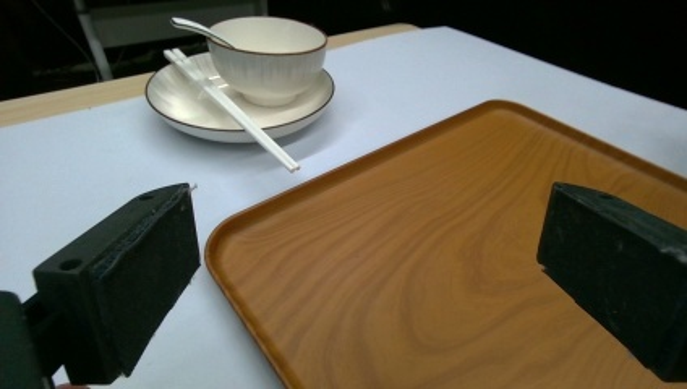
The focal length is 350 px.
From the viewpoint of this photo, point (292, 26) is 37.9 centimeters away.
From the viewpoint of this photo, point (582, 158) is 35.6 centimeters away.
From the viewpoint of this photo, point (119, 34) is 139.5 centimeters away.
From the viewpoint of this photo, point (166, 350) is 18.3 centimeters away.
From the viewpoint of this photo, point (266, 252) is 23.1 centimeters away.
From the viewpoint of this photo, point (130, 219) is 7.3 centimeters away.
